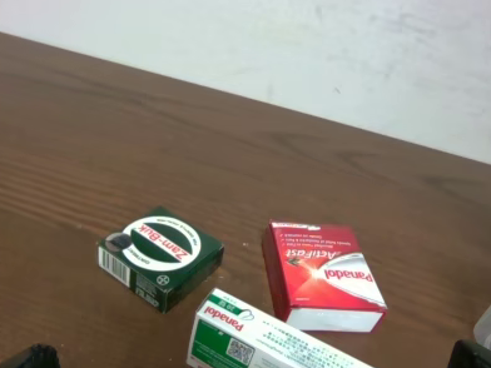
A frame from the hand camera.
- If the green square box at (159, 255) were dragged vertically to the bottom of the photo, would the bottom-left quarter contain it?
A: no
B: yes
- B: yes
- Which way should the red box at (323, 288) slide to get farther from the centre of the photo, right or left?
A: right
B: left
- A: right
